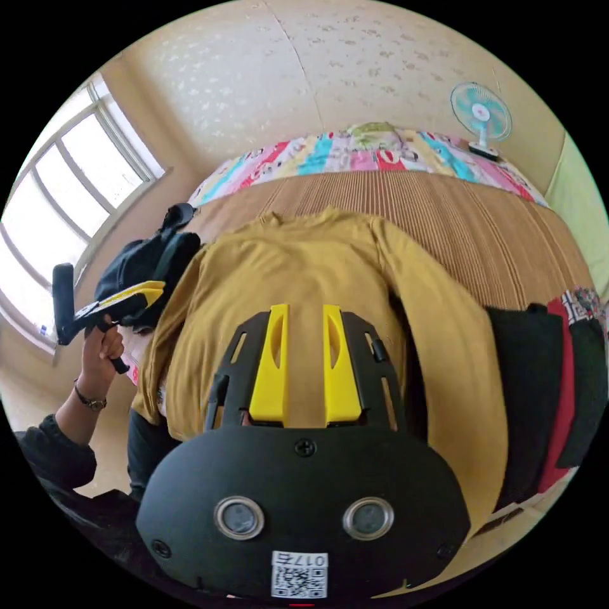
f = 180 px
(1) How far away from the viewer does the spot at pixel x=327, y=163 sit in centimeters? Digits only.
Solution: 66.2
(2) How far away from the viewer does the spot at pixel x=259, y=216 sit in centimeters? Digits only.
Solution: 56.5
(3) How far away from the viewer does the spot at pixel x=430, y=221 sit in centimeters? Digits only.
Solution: 36.3
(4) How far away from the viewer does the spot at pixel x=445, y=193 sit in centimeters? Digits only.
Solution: 39.8
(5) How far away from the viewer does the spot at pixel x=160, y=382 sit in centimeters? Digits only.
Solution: 35.6
